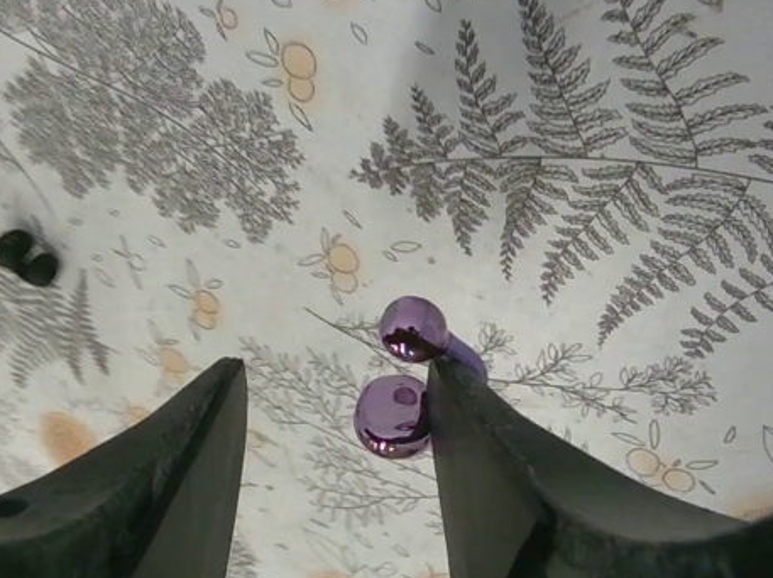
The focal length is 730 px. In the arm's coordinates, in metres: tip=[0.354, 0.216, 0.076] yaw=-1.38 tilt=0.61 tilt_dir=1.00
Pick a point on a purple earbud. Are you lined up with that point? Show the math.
Purple earbud: pixel (389, 414)
Where the gripper would land if lowered straight down: (452, 246)
Gap right in the picture ≈ 0.010 m (measured parallel to the ground, though from here the point appears left of the landing spot)
Gap up in the picture ≈ -0.009 m
Picture right, in the arm's axes = (cos(yaw), sin(yaw)) = (cos(-1.38), sin(-1.38)) = (0.190, -0.982)
Picture up, in the arm's axes = (-sin(yaw), cos(yaw)) = (0.982, 0.190)
Move = gap right × picture right + gap up × picture up = 0.010 × (0.190, -0.982) + (-0.009) × (0.982, 0.190) = (-0.007, -0.012) m
Target = tip + move = (0.354, 0.216) + (-0.007, -0.012) = (0.347, 0.204) m
Length of the move = √((-0.007)² + (-0.012)²) = 0.014 m
Lined up (within 0.02 m)? 0.014 < 0.02, so yes
